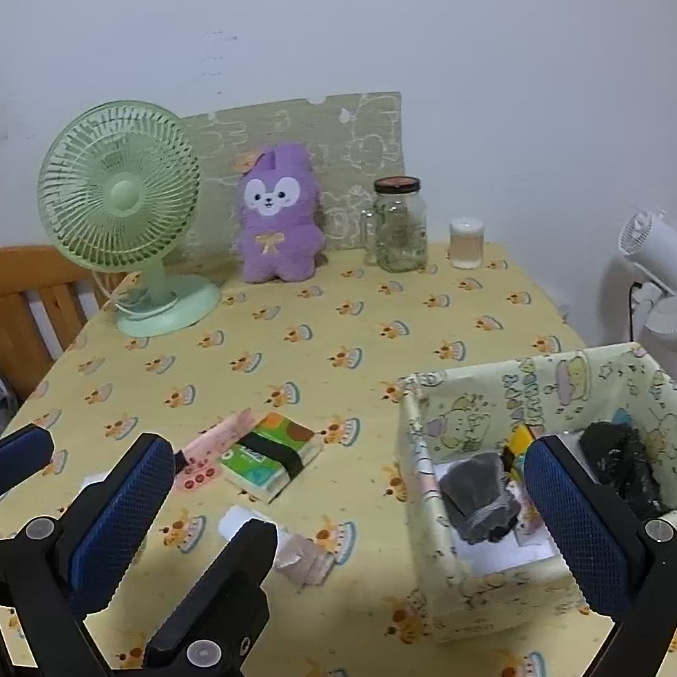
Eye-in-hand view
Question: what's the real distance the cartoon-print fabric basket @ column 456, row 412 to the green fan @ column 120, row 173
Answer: 42.7 cm.

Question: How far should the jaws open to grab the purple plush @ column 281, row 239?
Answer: 11.5 cm.

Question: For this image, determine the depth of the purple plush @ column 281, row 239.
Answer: 63.7 cm.

